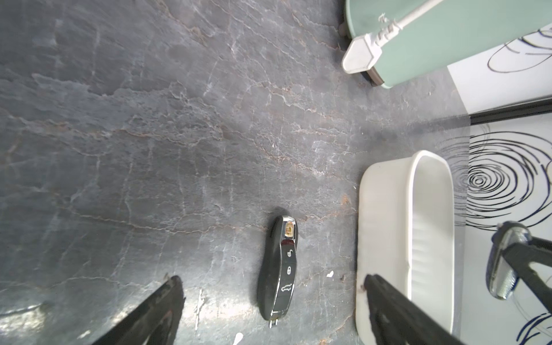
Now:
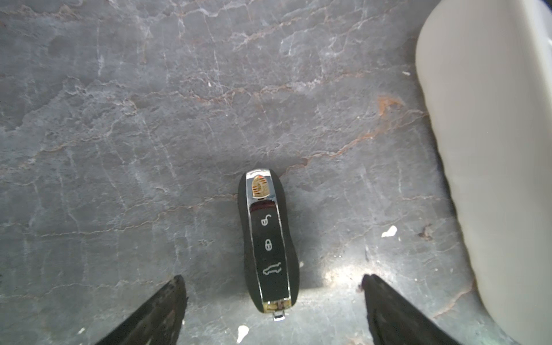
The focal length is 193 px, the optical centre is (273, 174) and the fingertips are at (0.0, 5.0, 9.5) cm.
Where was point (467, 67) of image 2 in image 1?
[383, 204]
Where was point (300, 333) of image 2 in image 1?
[272, 340]
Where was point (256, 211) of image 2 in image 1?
[284, 245]
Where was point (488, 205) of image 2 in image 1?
[374, 268]
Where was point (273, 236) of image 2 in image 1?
[292, 265]
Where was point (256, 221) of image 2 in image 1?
[284, 252]
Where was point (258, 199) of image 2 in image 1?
[287, 237]
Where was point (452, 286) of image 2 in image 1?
[346, 312]
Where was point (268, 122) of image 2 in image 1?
[295, 185]
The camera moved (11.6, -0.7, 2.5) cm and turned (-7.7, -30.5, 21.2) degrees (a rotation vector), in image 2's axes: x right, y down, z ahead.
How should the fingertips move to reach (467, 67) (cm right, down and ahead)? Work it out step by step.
Match in image 1: (383, 204)
Lens distortion: small
Corrected for the turn = (383, 204) rotated by (7.7, 30.5, -21.2) degrees = (610, 88)
Parallax in x = 610 − 467 = 143 px
Pixels from centre = 610 − 273 = 337 px
Depth = (focal length × move right − pixels from centre × move ahead) ÷ parallax = (193 × 11.6 − 337 × 2.5) ÷ 143 = (2238.8 − 842.5) ÷ 143 = 1396.3 ÷ 143 = 9.8 cm
Right of the camera ≈ 9.8 cm
Down from the camera ≈ -5.1 cm
From the fingertips = (right, down, depth) − fingertips = (9.8, -5.1, 9.8) − (0.0, 5.0, 9.5) = (9.8, -10.1, 0.3) cm
Between the fingers? no
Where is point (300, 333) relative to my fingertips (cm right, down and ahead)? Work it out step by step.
Match in image 1: (272, 340)
Lens distortion: small
Corrected for the turn = (272, 340) rotated by (7.7, 30.5, -21.2) degrees = (446, 300)
Parallax in x = 446 − 300 = 146 px
Pixels from centre = 446 − 273 = 173 px
Depth = (focal length × move right − pixels from centre × move ahead) ÷ parallax = (193 × 11.6 − 173 × 2.5) ÷ 146 = (2238.8 − 432.5) ÷ 146 = 1806.3 ÷ 146 = 12.4 cm
Right of the camera ≈ 1.7 cm
Down from the camera ≈ 9.6 cm
From the fingertips = (right, down, depth) − fingertips = (1.7, 9.6, 12.4) − (0.0, 5.0, 9.5) = (1.7, 4.6, 2.9) cm
Between the fingers? no
